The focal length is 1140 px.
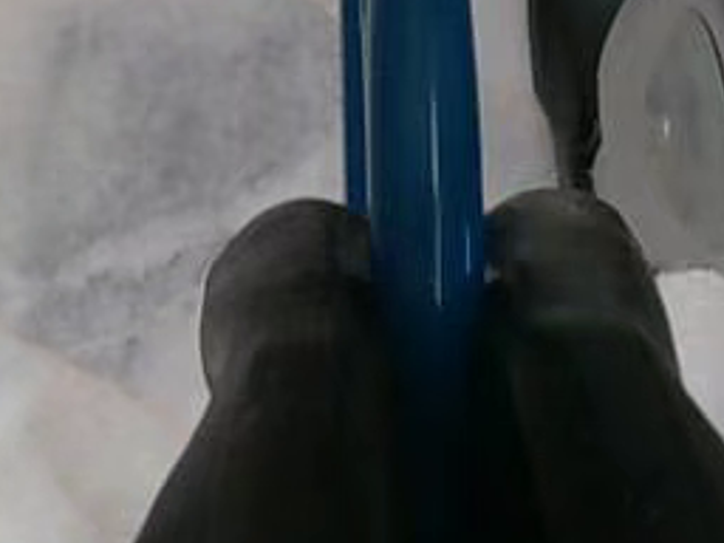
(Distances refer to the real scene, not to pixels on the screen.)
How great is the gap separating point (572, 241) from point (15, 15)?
562 mm

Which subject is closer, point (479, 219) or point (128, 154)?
point (479, 219)

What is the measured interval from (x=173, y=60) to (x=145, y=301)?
5.11 inches

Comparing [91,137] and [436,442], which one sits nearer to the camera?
[436,442]

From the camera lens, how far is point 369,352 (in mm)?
78

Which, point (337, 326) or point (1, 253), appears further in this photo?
point (1, 253)

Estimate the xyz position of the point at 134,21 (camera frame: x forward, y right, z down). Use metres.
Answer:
(0.592, -0.121, -0.133)

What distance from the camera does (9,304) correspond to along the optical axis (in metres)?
0.620

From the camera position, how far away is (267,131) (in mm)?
592

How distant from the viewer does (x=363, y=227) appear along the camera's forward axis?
9.3 cm

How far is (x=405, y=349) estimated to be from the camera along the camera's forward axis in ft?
0.266

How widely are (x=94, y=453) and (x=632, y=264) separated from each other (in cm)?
60.0

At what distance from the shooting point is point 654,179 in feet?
1.079

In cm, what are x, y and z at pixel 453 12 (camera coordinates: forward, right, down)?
(8.6, 0.7, -2.0)

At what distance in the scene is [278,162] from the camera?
23.39 inches

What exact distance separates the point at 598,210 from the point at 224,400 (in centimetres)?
3.3

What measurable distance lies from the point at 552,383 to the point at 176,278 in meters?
0.549

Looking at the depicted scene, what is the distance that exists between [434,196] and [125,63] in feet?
1.759

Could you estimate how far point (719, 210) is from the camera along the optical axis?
272 millimetres

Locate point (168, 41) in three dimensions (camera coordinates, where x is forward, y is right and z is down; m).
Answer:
(0.591, -0.103, -0.122)

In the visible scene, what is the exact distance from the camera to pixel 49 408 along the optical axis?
0.635 metres
